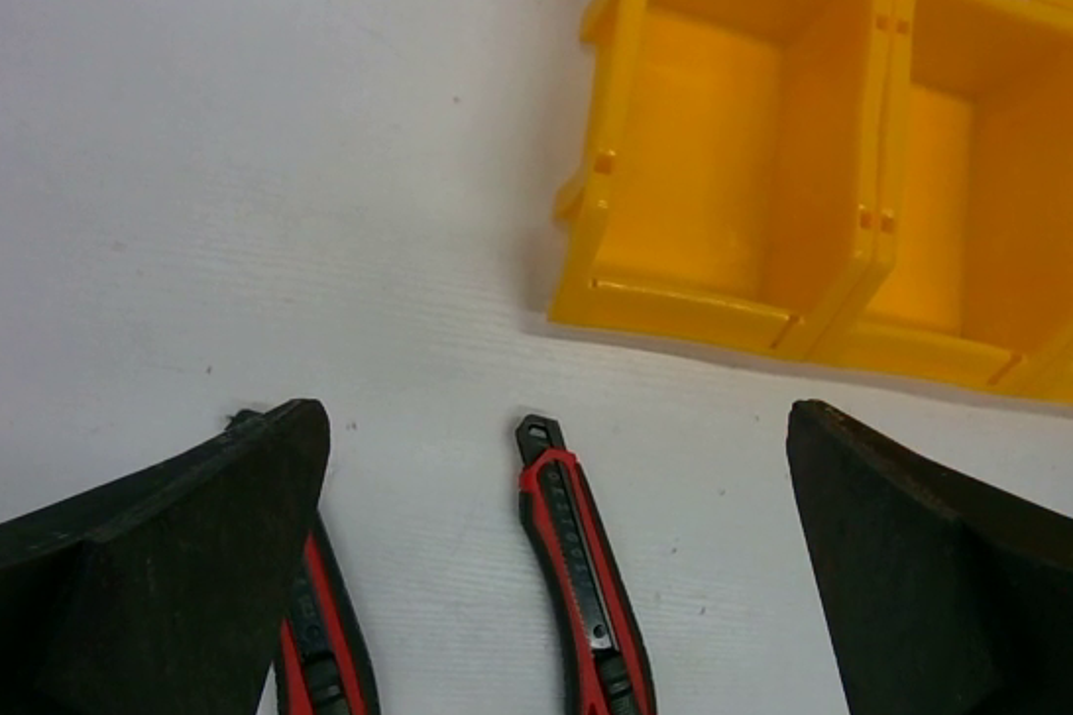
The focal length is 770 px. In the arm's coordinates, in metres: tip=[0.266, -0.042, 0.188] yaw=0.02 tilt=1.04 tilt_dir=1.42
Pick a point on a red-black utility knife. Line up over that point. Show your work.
Red-black utility knife: pixel (612, 714)
Where the gripper would land: (452, 423)
Offset right in the image ~ 0.067 m
Offset up in the image ~ -0.123 m
Image right, in the arm's axes = (cos(yaw), sin(yaw)) = (cos(0.02), sin(0.02)) = (1.000, 0.020)
Image up, in the arm's axes = (-sin(yaw), cos(yaw)) = (-0.020, 1.000)
Move = offset right * image right + offset up * image up = 0.067 * (1.000, 0.020) + (-0.123) * (-0.020, 1.000) = (0.069, -0.122) m
Goal = tip + move = (0.266, -0.042) + (0.069, -0.122) = (0.335, -0.164) m
Distance to move = sqrt(0.069**2 + (-0.122)**2) = 0.140 m
Lined up before moving (within 0.02 m)? 0.140 >= 0.02, so no
